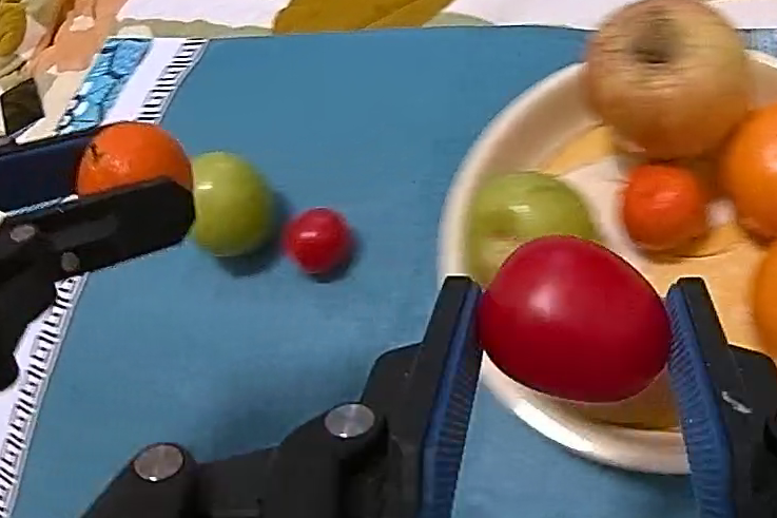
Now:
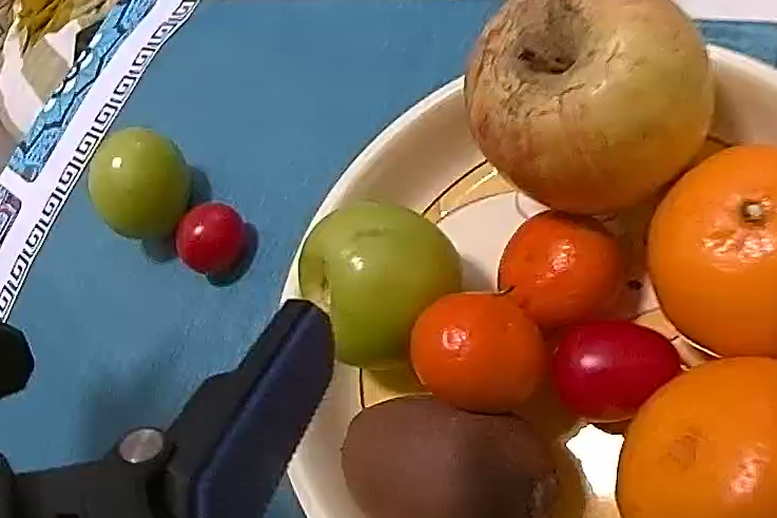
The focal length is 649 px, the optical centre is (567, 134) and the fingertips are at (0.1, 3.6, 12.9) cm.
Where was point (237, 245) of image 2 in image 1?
[346, 243]
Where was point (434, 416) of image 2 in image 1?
[628, 299]
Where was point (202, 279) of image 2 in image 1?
[307, 281]
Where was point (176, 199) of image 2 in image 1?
[266, 216]
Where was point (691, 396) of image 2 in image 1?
out of view
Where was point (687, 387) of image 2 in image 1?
out of view
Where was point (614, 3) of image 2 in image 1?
[691, 14]
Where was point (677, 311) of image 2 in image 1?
[757, 208]
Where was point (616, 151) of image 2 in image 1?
[714, 108]
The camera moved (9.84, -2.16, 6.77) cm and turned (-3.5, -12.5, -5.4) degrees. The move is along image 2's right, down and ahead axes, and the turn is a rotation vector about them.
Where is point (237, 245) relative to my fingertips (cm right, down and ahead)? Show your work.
In image 1: (346, 243)
Lens distortion: too large to triangulate
Depth ≈ 24.9 cm
Right of the camera ≈ -14.1 cm
Down from the camera ≈ 4.8 cm
Offset = (right, down, depth) - fingertips = (-14.1, 4.8, 24.9) - (0.1, 3.6, 12.9) = (-14.2, 1.2, 12.0) cm
Would the fingertips close on that exact spot? no
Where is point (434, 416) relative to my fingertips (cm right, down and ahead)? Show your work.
In image 1: (628, 299)
Lens distortion: large, but it mostly cancels out here
With the camera's turn undone = (628, 299) rotated by (3.5, 12.5, 5.4) degrees = (759, 275)
Shift in x = 759 - 434 = 325 px
Pixels from centre = 759 - 567 = 192 px
Depth = (focal length × move right - pixels from centre × move ahead) / shift = (649 × 9.84 - 192 × 6.77) / 325 = (6386.16 - 1299.84) / 325 = 5086.32 / 325 = 15.7 cm
Right of the camera ≈ -3.5 cm
Down from the camera ≈ 7.4 cm
Offset = (right, down, depth) - fingertips = (-3.5, 7.4, 15.7) - (0.1, 3.6, 12.9) = (-3.6, 3.8, 2.8) cm
Would the fingertips close on that exact spot? no
